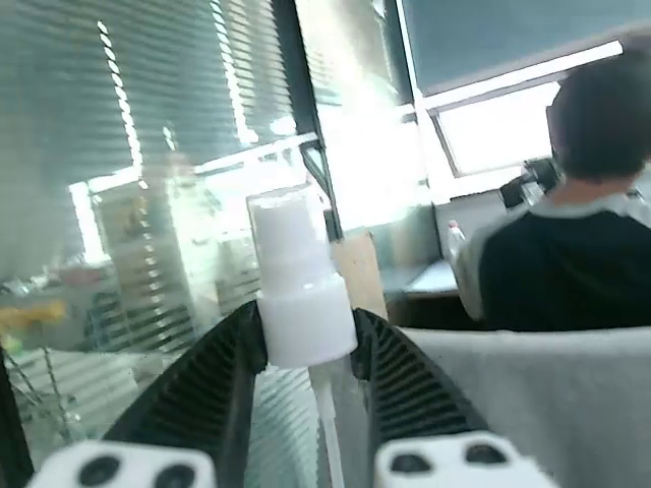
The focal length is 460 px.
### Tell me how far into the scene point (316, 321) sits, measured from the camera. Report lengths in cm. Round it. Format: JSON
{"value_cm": 12}

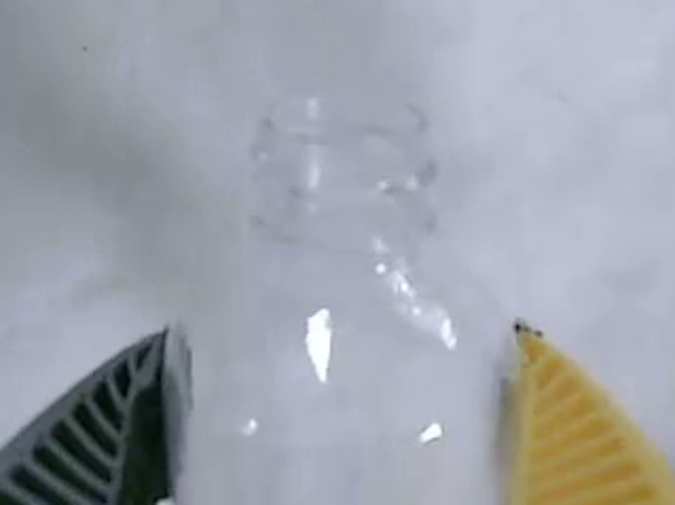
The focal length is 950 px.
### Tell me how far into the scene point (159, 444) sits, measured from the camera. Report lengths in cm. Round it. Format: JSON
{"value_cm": 12}

